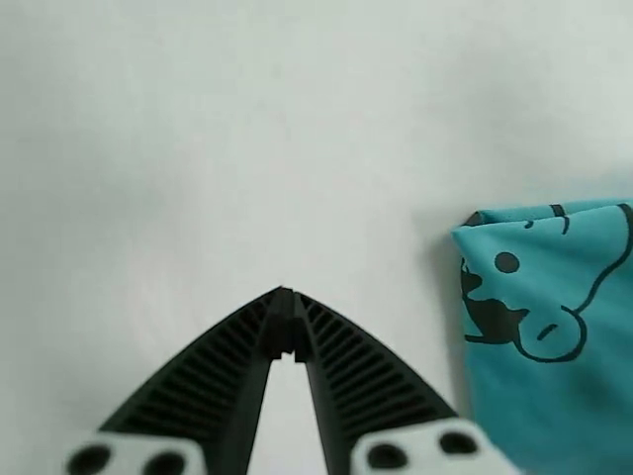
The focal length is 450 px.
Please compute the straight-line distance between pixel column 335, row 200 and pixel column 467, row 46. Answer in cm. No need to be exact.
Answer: ~9 centimetres
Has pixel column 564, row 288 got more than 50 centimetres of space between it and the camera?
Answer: nope
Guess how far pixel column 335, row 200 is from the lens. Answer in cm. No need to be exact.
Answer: ~22 centimetres
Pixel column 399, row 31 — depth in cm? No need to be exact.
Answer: ~21 centimetres
